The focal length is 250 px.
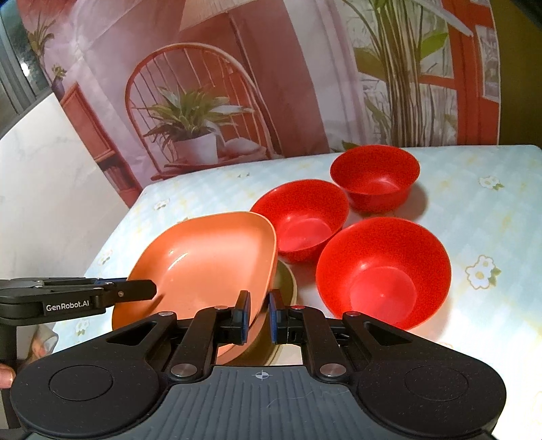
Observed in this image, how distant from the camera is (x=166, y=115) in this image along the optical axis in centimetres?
57.7

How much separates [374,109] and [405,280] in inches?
14.15

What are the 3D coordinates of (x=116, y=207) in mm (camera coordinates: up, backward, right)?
(137, -1057, -685)

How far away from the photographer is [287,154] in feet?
1.893

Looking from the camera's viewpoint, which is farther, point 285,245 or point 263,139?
point 263,139

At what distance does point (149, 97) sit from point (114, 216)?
71.3cm

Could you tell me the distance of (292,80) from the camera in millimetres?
428

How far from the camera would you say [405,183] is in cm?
28.7

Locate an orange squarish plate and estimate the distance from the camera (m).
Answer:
(203, 257), 0.223 m

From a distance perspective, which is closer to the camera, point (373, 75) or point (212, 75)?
point (373, 75)

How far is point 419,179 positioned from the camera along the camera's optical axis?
31.4cm

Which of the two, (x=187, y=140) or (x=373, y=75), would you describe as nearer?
(x=373, y=75)

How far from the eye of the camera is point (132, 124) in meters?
0.631

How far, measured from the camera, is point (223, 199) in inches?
17.61

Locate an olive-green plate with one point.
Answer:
[285, 284]

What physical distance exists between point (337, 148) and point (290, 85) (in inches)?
6.71

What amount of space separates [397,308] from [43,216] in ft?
4.076

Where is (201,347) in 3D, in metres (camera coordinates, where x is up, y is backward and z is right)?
(-0.031, -0.065, -0.017)

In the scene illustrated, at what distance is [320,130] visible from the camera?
0.497 m
